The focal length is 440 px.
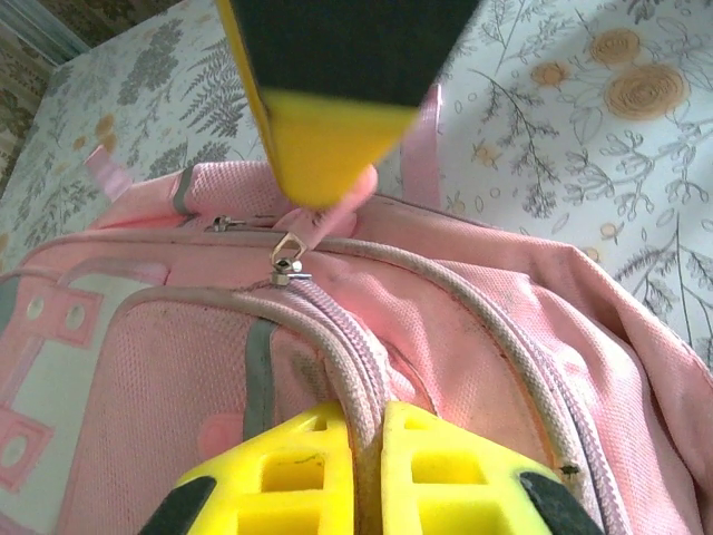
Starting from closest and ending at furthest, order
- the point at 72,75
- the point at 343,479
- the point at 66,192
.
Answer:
the point at 343,479 → the point at 66,192 → the point at 72,75

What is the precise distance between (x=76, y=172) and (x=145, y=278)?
0.381 m

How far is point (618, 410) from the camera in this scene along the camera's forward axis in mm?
120

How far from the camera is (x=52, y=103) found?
57.6cm

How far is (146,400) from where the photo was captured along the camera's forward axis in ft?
0.431

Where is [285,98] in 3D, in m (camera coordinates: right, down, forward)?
(-0.015, -0.034, 0.087)

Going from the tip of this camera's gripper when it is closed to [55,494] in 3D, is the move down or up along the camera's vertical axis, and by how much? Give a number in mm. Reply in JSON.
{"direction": "down", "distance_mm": 49}

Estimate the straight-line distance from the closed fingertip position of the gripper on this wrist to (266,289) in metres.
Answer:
0.045

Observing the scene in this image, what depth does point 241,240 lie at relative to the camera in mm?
173

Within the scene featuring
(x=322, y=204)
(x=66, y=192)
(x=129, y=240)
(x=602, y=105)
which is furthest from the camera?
(x=66, y=192)

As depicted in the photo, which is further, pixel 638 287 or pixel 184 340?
pixel 638 287

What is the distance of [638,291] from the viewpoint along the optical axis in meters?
0.204

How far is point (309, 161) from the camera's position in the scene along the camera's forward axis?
4.00 inches

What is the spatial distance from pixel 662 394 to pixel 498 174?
0.518 ft

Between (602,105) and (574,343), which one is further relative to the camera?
(602,105)

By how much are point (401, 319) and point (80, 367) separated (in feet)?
0.467

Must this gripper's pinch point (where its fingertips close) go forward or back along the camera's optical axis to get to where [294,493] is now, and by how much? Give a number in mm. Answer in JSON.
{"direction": "back", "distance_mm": 33}

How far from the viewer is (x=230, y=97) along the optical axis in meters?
0.409

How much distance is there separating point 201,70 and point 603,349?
463mm

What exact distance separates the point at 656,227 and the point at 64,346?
0.280 m

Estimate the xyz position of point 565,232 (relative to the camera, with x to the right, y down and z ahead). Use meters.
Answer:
(0.109, -0.019, 0.229)

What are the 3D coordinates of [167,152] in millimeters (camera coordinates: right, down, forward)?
(-186, -112, 416)

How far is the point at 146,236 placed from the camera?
199 mm

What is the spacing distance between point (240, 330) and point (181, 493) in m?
0.058

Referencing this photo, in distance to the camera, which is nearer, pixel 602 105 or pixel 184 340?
pixel 184 340

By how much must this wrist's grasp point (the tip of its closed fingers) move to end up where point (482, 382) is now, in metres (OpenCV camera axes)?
(0.028, -0.007, 0.011)

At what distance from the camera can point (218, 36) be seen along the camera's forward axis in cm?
46.5
